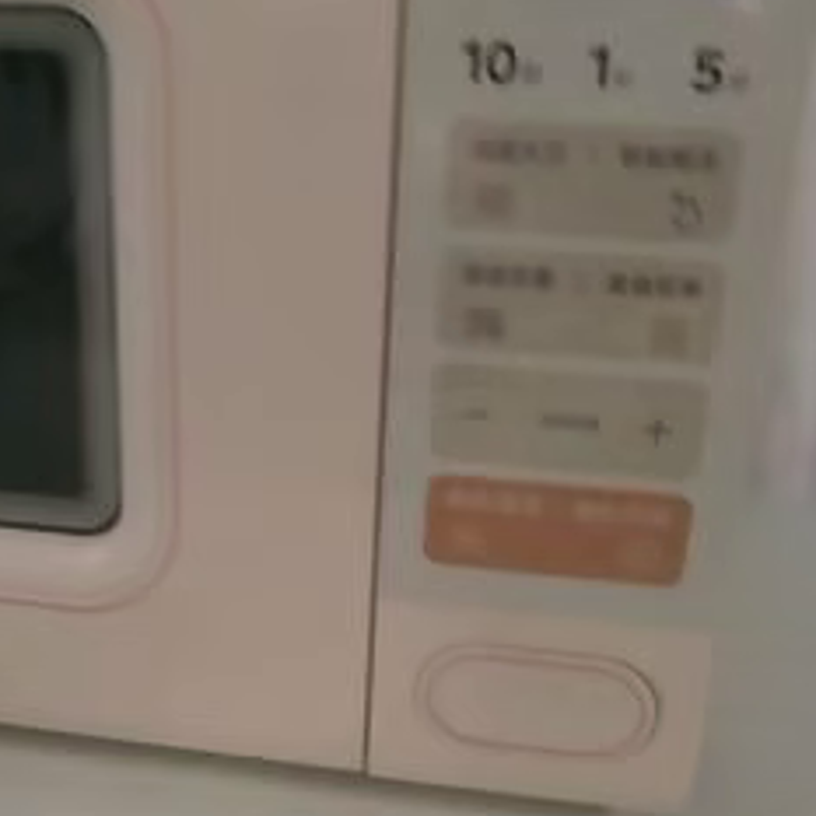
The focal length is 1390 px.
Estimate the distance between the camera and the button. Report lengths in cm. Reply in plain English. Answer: 32.9 cm from the camera.
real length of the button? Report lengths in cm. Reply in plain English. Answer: 5.7 cm or so.
